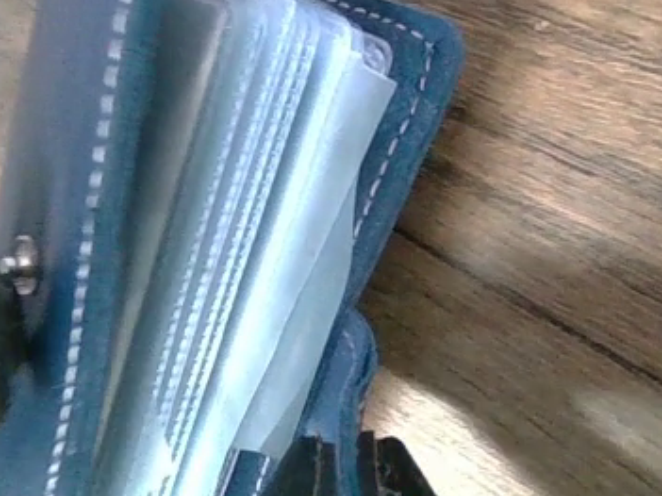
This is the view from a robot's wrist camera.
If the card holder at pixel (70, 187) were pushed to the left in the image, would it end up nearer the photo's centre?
no
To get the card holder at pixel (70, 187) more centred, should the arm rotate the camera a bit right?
no
